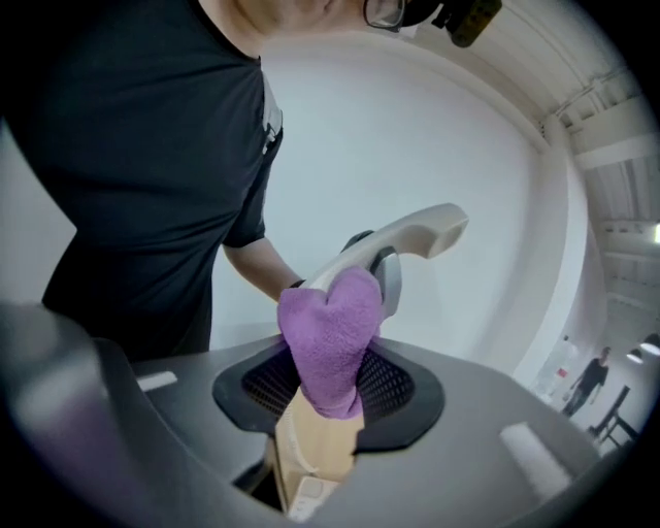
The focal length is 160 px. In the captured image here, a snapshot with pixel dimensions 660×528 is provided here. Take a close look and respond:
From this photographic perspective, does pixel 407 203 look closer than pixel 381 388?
No

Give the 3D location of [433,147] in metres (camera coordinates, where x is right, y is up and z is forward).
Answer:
(0.517, 0.562, 0.606)

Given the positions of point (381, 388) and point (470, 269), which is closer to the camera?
point (381, 388)

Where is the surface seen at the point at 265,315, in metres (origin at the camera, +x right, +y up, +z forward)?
(-0.345, -0.295, 0.758)

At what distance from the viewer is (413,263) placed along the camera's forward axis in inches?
27.79

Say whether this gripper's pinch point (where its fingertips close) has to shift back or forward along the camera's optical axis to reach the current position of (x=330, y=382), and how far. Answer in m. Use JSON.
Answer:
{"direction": "back", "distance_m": 0.023}

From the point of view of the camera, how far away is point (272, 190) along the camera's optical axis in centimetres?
70.3

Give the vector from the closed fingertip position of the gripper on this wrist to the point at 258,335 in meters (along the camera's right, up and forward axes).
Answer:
(-0.402, -0.378, 0.672)

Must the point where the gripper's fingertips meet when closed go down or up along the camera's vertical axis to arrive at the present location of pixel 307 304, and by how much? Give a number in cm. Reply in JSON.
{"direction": "up", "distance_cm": 2.8}

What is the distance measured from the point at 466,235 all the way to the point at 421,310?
0.46 m

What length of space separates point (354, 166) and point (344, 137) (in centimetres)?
16.1

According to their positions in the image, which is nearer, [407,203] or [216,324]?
[407,203]

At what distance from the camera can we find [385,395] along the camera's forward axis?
65 millimetres

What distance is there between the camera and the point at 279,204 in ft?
2.33

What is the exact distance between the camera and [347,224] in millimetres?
697

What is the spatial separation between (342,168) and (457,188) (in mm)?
591

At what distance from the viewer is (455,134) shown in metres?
0.58

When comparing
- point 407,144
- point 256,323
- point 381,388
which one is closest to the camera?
point 381,388

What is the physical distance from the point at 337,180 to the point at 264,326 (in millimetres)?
826

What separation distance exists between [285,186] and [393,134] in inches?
23.28

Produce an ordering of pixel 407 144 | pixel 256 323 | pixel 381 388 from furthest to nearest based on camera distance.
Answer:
pixel 256 323 → pixel 407 144 → pixel 381 388

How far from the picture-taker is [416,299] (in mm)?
729

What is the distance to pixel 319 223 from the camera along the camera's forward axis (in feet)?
2.32

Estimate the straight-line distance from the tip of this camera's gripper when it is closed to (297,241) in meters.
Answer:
0.65

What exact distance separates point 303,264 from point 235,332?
603 millimetres

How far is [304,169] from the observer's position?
26.59 inches

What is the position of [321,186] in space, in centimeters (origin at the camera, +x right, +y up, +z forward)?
(-4.6, 33.7, 68.2)
